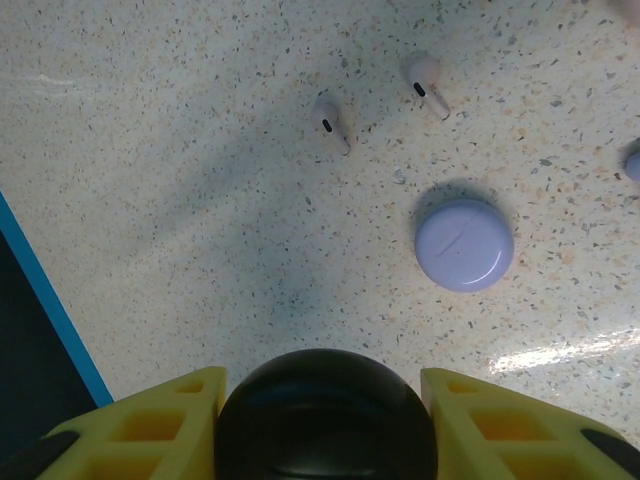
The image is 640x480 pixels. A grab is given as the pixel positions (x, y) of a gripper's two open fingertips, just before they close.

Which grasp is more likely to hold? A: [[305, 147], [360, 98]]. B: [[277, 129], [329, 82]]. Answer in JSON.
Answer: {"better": "A", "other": "misses"}

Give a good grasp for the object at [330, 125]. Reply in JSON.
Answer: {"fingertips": [[314, 148], [353, 103]]}

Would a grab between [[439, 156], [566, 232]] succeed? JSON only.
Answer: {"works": false, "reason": "slips"}

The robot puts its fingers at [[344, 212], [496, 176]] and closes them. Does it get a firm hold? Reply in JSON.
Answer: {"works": false, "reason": "slips"}

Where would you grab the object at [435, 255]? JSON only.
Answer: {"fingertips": [[409, 209], [526, 281]]}

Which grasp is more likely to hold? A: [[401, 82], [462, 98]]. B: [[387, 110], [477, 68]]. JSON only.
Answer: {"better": "B", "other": "slips"}

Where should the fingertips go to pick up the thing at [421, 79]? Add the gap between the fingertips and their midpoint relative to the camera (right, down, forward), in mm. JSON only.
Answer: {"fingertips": [[402, 105], [462, 73]], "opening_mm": 33, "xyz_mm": [56, -78, 198]}

